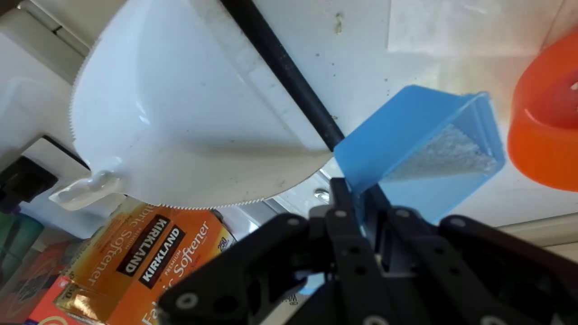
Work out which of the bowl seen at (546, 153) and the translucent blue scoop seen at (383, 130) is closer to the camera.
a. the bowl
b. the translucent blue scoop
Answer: b
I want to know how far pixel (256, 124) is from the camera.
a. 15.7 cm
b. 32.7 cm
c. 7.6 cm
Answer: b
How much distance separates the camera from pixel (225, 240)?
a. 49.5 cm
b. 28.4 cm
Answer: a
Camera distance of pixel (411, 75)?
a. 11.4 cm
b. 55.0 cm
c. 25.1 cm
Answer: c
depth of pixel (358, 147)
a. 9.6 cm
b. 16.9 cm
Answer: b
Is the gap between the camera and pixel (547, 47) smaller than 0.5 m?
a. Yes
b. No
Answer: a
